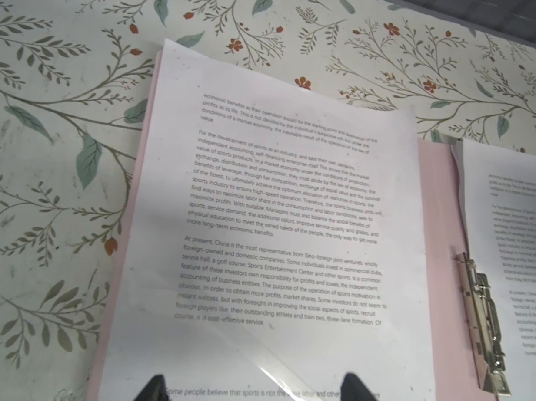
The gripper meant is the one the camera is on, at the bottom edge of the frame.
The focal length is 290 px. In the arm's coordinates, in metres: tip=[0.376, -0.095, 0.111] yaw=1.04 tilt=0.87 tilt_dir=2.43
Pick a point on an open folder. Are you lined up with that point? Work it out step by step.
Open folder: pixel (441, 234)
Spot straight below the gripper: (219, 373)
Offset right in the picture ≈ 0.182 m
Offset up in the picture ≈ 0.094 m
Picture right, in the arm's axes = (cos(yaw), sin(yaw)) = (cos(1.04), sin(1.04)) = (0.506, 0.862)
Picture up, in the arm's axes = (-sin(yaw), cos(yaw)) = (-0.862, 0.506)
Move = offset right × picture right + offset up × picture up = 0.182 × (0.506, 0.862) + 0.094 × (-0.862, 0.506) = (0.011, 0.204) m
Target = tip + move = (0.376, -0.095) + (0.011, 0.204) = (0.387, 0.109) m
Length of the move = √(0.011² + 0.204²) = 0.204 m
Lined up (within 0.02 m)? 0.204 ≥ 0.02, so no
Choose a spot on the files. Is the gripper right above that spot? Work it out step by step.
Files: pixel (282, 234)
Spot straight below the gripper: (219, 373)
Offset right in the picture ≈ 0.044 m
Offset up in the picture ≈ 0.087 m
Picture right, in the arm's axes = (cos(yaw), sin(yaw)) = (cos(1.04), sin(1.04)) = (0.506, 0.862)
Picture up, in the arm's axes = (-sin(yaw), cos(yaw)) = (-0.862, 0.506)
Move = offset right × picture right + offset up × picture up = 0.044 × (0.506, 0.862) + 0.087 × (-0.862, 0.506) = (-0.053, 0.082) m
Target = tip + move = (0.376, -0.095) + (-0.053, 0.082) = (0.323, -0.013) m
Length of the move = √((-0.053)² + 0.082²) = 0.098 m
Lined up (within 0.02 m)? 0.098 ≥ 0.02, so no
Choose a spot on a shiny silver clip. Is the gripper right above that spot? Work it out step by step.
Shiny silver clip: pixel (485, 320)
Spot straight below the gripper: (219, 373)
Offset right in the picture ≈ 0.206 m
Offset up in the picture ≈ 0.030 m
Picture right, in the arm's axes = (cos(yaw), sin(yaw)) = (cos(1.04), sin(1.04)) = (0.506, 0.862)
Picture up, in the arm's axes = (-sin(yaw), cos(yaw)) = (-0.862, 0.506)
Move = offset right × picture right + offset up × picture up = 0.206 × (0.506, 0.862) + 0.030 × (-0.862, 0.506) = (0.078, 0.193) m
Target = tip + move = (0.376, -0.095) + (0.078, 0.193) = (0.454, 0.098) m
Length of the move = √(0.078² + 0.193²) = 0.208 m
Lined up (within 0.02 m)? 0.208 ≥ 0.02, so no
